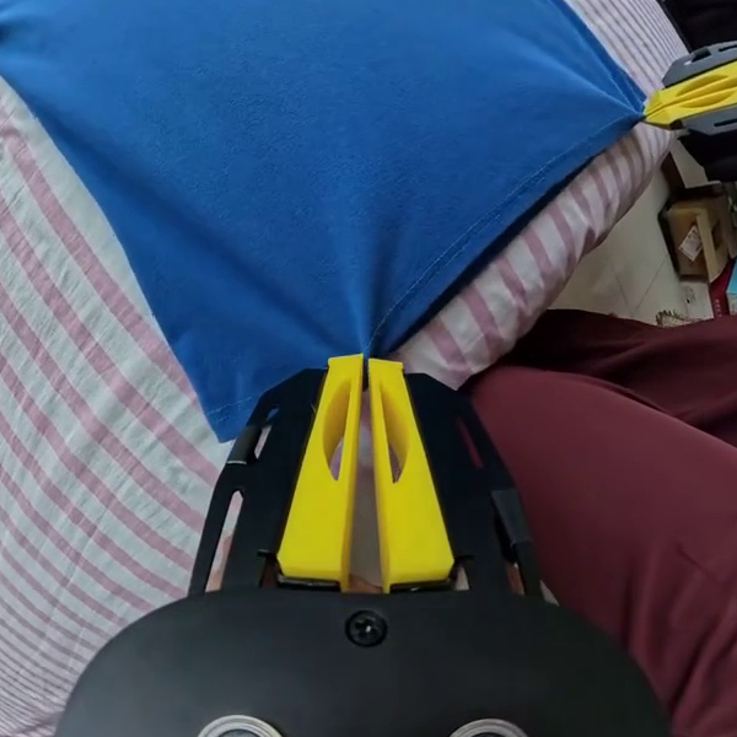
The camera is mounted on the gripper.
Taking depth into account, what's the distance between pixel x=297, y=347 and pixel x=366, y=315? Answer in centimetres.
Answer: 5.1cm
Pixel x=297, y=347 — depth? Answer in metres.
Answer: 0.229m
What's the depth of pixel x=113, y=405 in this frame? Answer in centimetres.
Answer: 20.5cm
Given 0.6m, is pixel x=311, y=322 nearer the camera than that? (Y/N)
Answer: Y
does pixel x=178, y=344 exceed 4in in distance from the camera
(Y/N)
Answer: Y
